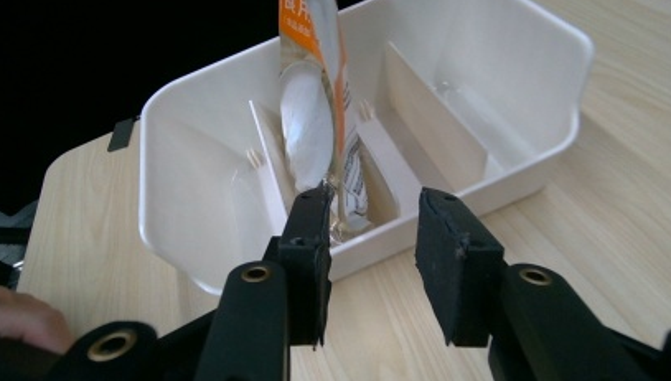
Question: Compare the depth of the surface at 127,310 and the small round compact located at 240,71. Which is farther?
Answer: not in view

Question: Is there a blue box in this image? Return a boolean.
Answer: false

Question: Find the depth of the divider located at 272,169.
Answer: 219 millimetres

